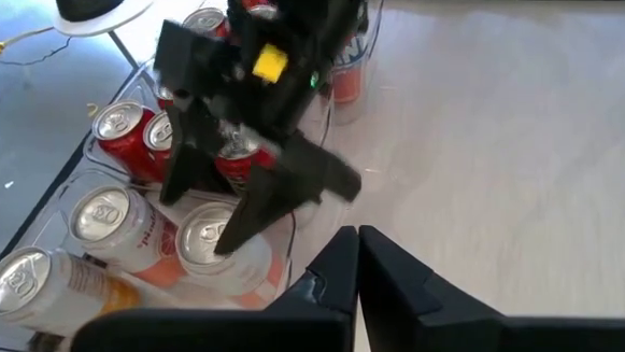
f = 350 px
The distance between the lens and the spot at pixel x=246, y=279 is 29 centimetres.
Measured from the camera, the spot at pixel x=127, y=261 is 31 centimetres away.
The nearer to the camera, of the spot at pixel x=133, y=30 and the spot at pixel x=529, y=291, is the spot at pixel x=529, y=291.
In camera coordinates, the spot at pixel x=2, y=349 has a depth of 37 centimetres.
